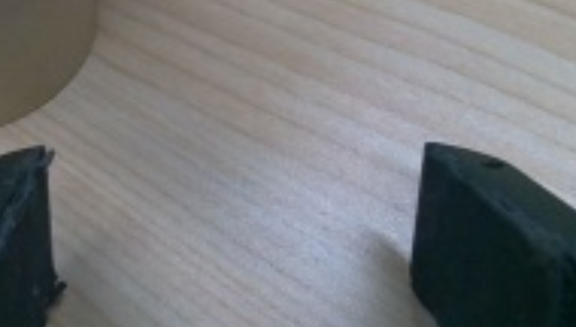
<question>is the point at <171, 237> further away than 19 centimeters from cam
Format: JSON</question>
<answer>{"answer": false}</answer>
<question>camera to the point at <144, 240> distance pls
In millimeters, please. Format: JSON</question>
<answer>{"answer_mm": 109}</answer>
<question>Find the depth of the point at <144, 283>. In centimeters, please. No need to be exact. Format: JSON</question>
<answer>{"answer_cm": 11}</answer>
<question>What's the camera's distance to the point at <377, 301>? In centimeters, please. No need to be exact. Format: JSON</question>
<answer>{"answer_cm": 11}</answer>
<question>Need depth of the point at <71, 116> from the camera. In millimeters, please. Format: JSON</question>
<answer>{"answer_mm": 119}</answer>
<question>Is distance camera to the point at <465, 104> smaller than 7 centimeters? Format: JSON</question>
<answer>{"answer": false}</answer>
